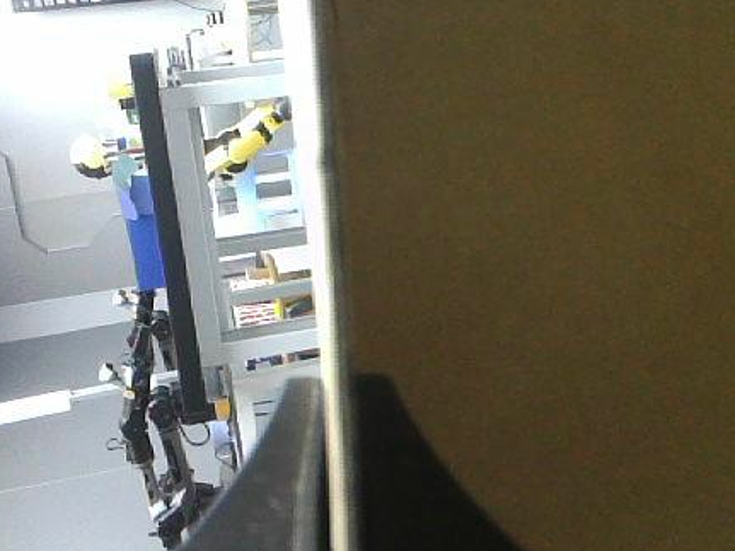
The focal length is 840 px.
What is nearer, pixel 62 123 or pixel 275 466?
pixel 275 466

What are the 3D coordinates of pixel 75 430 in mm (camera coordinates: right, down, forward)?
(-1503, 798, 4373)

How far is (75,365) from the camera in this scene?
4.82 metres

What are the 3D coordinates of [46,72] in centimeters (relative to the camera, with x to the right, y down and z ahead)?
(-177.1, -112.3, 454.9)

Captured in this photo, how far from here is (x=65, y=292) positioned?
16.301 feet

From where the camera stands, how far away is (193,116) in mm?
1761

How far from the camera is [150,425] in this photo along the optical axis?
215.4 centimetres

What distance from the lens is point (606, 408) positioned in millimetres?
157

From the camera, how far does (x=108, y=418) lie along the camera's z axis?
4.45 meters

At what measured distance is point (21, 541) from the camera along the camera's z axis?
372.8 cm

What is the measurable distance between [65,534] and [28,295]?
65.64 inches

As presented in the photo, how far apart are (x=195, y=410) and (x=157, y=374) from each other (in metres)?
0.27

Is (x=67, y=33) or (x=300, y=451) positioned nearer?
(x=300, y=451)

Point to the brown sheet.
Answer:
(596, 191)

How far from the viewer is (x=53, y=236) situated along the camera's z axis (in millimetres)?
4838

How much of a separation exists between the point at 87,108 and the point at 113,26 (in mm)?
482

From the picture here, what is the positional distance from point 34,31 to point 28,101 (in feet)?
1.26

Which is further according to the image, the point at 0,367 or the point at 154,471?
the point at 0,367
